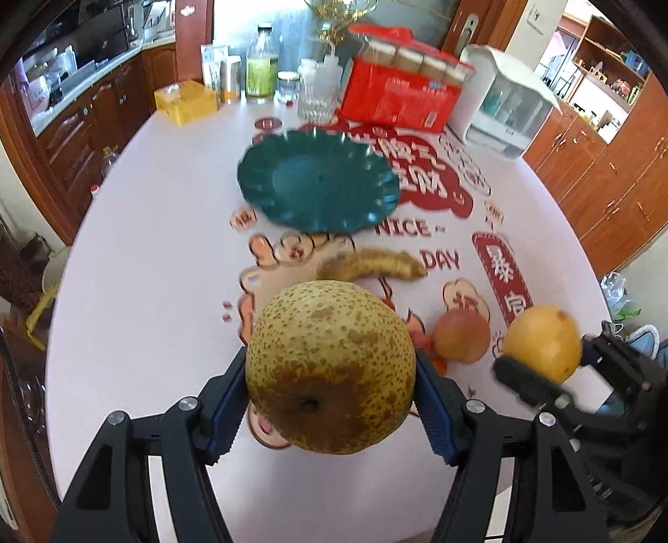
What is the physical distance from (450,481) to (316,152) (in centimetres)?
51.0

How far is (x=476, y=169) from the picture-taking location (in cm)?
54.7

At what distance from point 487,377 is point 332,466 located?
0.719 feet

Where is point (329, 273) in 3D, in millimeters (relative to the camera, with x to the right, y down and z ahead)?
(-5, 2, 280)

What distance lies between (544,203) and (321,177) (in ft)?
2.199

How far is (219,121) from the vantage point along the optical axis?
0.453 meters

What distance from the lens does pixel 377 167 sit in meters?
0.414

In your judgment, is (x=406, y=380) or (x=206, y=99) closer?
(x=406, y=380)

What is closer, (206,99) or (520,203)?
(206,99)

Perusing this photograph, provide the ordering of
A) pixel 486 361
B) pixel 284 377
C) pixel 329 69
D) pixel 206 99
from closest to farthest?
1. pixel 284 377
2. pixel 486 361
3. pixel 206 99
4. pixel 329 69

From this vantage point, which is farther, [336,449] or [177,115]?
[177,115]

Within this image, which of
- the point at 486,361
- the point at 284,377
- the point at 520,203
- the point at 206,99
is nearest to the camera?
the point at 284,377

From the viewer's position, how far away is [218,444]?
62mm

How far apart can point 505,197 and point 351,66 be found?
445 millimetres

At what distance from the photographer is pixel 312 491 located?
0.188 meters

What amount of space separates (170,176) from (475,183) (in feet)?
1.958

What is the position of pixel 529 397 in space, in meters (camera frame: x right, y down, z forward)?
(0.098, 0.061, 0.095)

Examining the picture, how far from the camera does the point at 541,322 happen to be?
0.366 feet

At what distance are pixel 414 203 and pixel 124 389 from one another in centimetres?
47.7

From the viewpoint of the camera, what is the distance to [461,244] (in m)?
0.390

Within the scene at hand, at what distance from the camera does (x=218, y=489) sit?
170mm

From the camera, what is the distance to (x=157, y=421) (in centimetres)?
6.3

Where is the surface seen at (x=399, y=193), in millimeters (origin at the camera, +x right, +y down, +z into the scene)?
(97, -116, 377)
